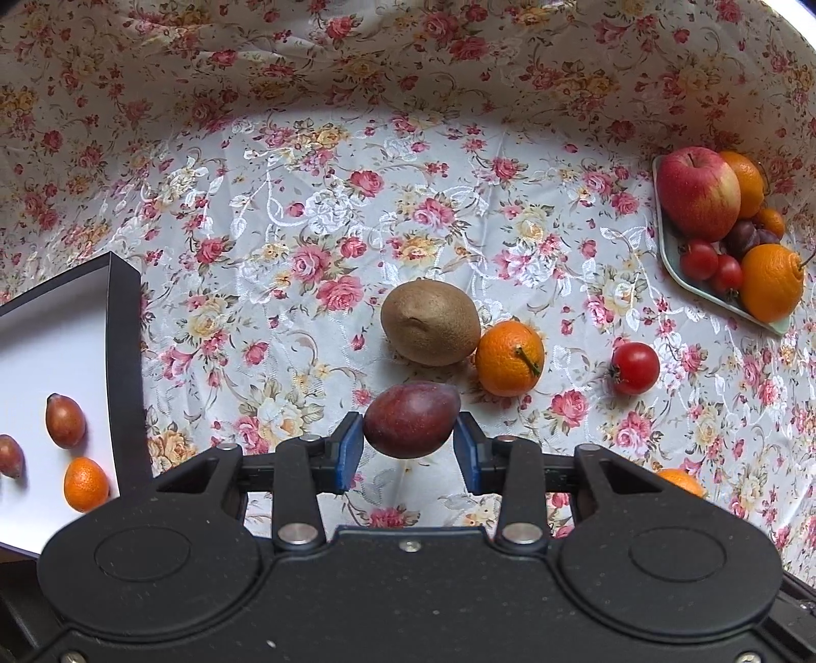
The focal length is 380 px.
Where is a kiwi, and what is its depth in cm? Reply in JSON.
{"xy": [429, 321], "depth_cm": 18.2}
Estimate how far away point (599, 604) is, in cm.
4.0
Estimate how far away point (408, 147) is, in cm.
27.3
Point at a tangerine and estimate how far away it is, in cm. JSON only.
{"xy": [511, 355], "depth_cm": 18.9}
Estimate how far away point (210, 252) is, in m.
0.24
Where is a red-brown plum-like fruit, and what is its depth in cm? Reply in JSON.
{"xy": [412, 417], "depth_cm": 12.3}
